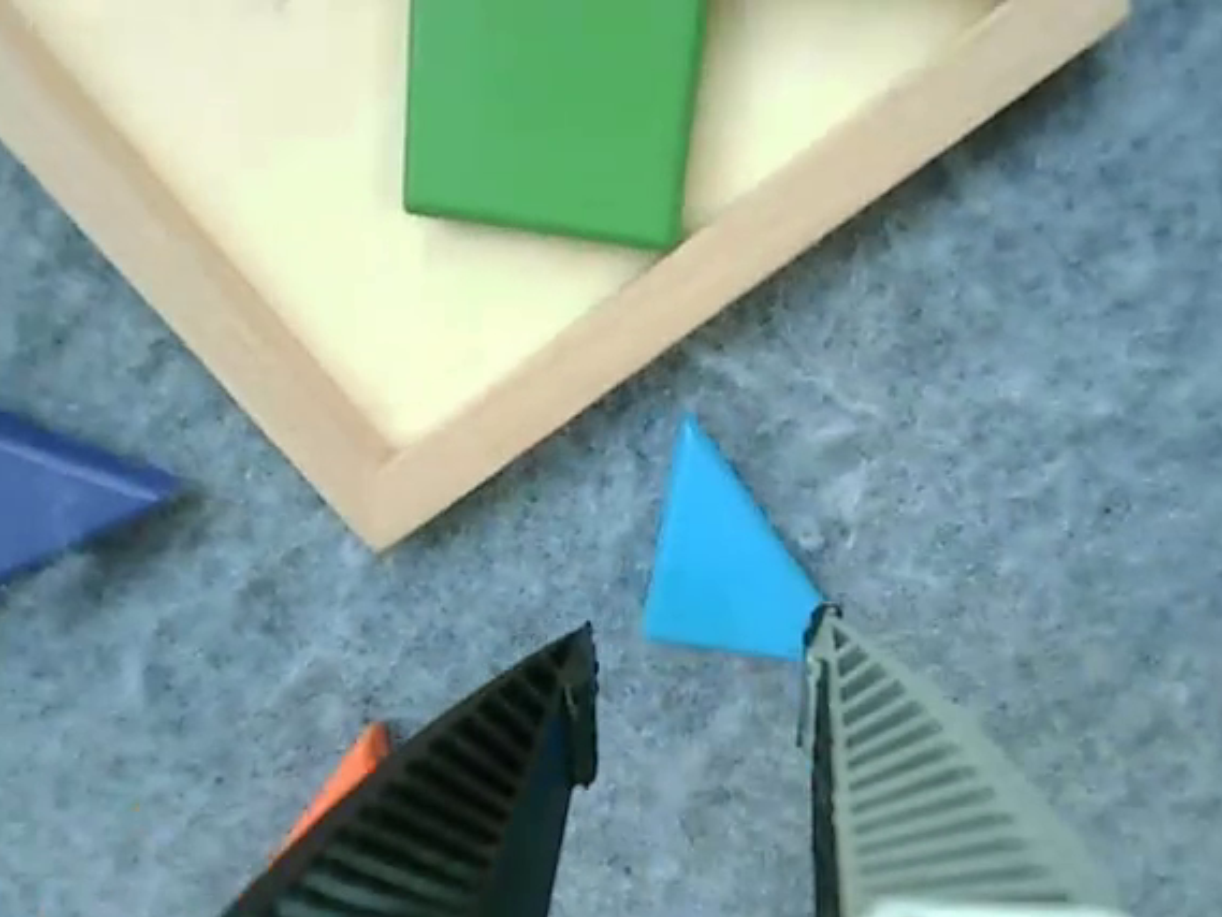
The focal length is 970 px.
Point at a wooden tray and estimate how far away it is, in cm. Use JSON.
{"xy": [217, 138], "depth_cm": 13.2}
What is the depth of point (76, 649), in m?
0.163
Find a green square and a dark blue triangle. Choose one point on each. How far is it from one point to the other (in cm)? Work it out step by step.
Green square: pixel (548, 106), depth ≈ 12.0 cm
Dark blue triangle: pixel (41, 492), depth ≈ 14.3 cm
Gap in the image plane ≈ 9.0 cm
Depth gap = 14.3 - 12.0 = 2.3 cm
Straight-line distance = √(gap in the image plane² + depth gap²) = √(9.0² + 2.3²) = 9.3 cm
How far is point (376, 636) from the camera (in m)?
0.160
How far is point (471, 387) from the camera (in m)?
0.142
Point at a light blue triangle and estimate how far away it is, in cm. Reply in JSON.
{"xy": [729, 589], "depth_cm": 14.5}
